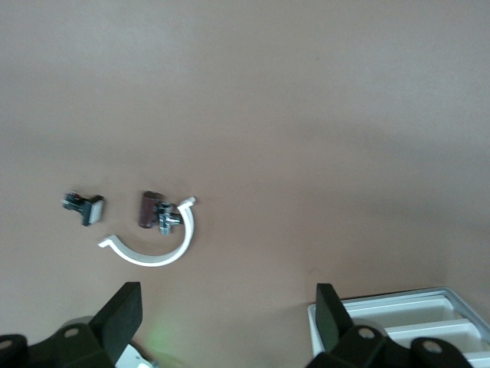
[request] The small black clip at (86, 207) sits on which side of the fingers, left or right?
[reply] My answer: left.
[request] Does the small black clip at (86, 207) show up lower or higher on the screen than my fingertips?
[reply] In the photo, the small black clip at (86, 207) appears higher than the fingertips.
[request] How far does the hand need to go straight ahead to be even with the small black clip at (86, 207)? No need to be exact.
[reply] 35 cm.
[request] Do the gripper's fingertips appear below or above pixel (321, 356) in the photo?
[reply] In the photo, the gripper's fingertips are above pixel (321, 356).
